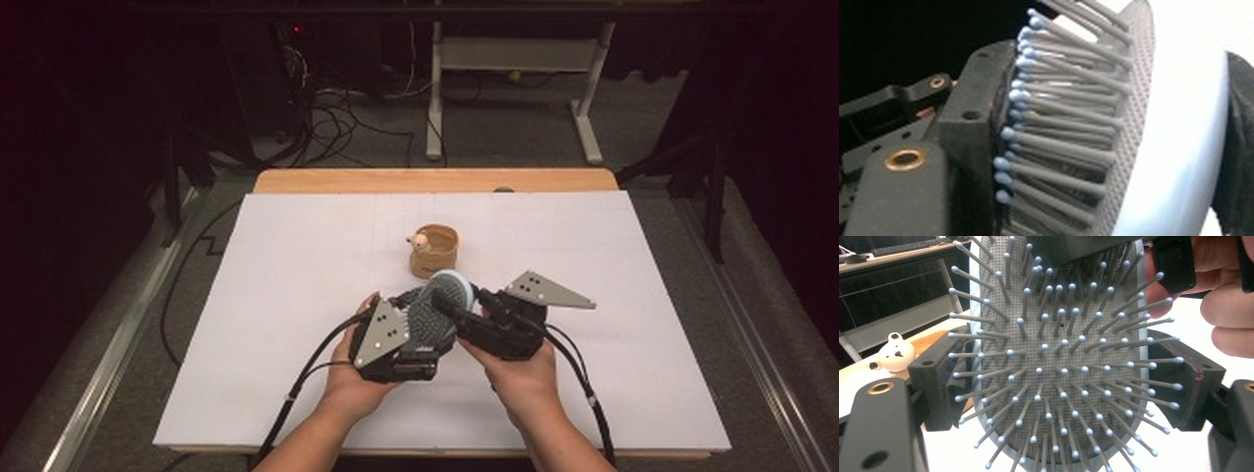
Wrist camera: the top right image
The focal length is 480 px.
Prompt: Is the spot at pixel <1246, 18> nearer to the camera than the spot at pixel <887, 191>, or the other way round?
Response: the spot at pixel <887, 191>

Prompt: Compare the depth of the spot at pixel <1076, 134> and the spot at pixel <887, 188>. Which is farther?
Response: the spot at pixel <1076, 134>

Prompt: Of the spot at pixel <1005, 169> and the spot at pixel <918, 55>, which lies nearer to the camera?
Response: the spot at pixel <1005, 169>

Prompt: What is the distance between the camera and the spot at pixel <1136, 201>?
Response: 7.6cm

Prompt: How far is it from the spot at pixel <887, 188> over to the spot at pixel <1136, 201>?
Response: 3.8cm

